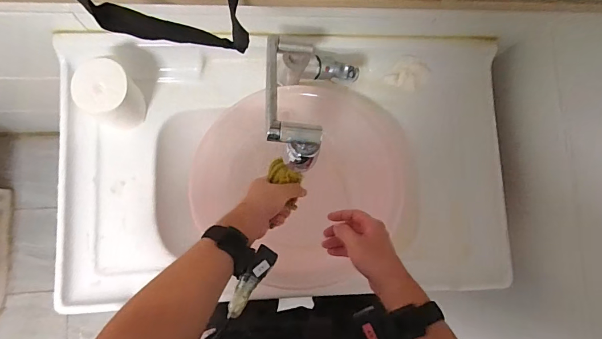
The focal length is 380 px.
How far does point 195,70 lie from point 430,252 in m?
0.579

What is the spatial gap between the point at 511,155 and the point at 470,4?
51.7 centimetres

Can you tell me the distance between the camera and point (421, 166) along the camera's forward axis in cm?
79.1

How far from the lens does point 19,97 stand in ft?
4.316

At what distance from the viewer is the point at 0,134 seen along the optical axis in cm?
130.8

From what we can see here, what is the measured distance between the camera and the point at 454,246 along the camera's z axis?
76.7 cm

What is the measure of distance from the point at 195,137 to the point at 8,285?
1133 millimetres

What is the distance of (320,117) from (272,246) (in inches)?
10.82

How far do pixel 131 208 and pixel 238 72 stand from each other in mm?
320

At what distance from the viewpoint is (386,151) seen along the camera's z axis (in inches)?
26.71

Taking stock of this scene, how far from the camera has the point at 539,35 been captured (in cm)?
70.9

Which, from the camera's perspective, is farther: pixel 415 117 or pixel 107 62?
pixel 415 117

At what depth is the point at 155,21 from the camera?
1.065 ft

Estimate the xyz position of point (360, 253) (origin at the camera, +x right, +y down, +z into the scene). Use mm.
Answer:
(81, 115, 531)

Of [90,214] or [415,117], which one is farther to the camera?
[415,117]

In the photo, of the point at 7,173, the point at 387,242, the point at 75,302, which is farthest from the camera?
the point at 7,173

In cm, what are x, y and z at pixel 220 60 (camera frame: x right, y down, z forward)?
(-15.4, -20.7, 71.0)

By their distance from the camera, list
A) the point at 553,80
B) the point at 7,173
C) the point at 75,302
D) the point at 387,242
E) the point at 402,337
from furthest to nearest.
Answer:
1. the point at 7,173
2. the point at 553,80
3. the point at 75,302
4. the point at 387,242
5. the point at 402,337

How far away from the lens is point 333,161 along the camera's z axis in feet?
2.462

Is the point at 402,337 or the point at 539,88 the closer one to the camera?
the point at 402,337

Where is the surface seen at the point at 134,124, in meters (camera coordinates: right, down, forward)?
(-0.304, -0.082, 0.681)

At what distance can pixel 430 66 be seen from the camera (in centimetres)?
76.1

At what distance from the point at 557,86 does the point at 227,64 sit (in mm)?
594
